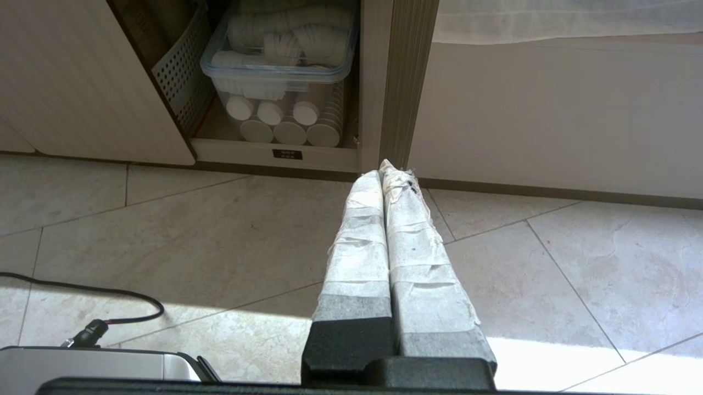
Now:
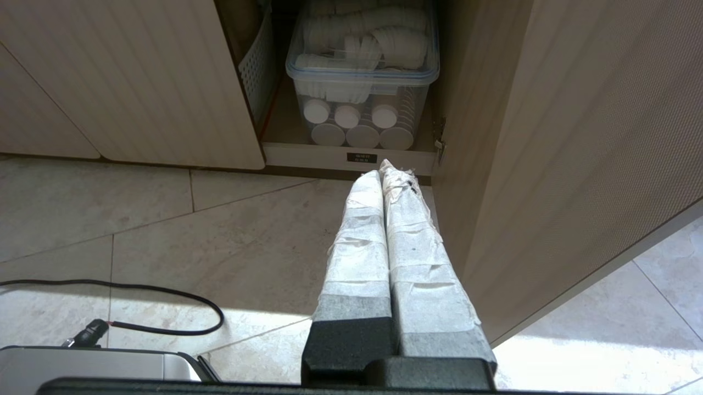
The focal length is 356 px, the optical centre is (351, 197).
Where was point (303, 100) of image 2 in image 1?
[226, 97]
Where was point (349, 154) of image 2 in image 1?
[275, 151]
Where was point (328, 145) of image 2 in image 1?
[257, 141]
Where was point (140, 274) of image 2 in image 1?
[64, 266]
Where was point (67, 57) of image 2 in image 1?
out of view
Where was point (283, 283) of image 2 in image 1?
[202, 277]
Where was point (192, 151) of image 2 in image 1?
[122, 146]
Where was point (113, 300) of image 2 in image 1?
[33, 292]
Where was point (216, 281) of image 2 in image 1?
[137, 273]
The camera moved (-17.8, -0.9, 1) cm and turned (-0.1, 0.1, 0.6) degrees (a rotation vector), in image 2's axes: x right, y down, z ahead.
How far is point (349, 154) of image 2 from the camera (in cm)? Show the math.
In image 1: (275, 151)
Lens distortion: small
Corrected for the turn = (275, 151) rotated by (0.1, -0.1, -0.6) degrees = (274, 151)
Disparity in x = 274 − 349 = -75 px
Pixels from centre = 274 − 351 = -77 px
Depth = (focal length × move right − pixels from centre × move ahead) ÷ disparity = (356 × (-17.8) − (-77) × 1) ÷ (-75) = (-6336.8 − (-77)) ÷ (-75) = -6259.8 ÷ (-75) = 83.5 cm
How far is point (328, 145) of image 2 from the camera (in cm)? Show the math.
In image 1: (257, 141)
Lens distortion: small
Corrected for the turn = (257, 141) rotated by (0.1, -0.1, -0.6) degrees = (256, 141)
Disparity in x = 256 − 328 = -72 px
Pixels from centre = 256 − 351 = -95 px
Depth = (focal length × move right − pixels from centre × move ahead) ÷ disparity = (356 × (-17.8) − (-95) × 1) ÷ (-72) = (-6336.8 − (-95)) ÷ (-72) = -6241.8 ÷ (-72) = 86.7 cm
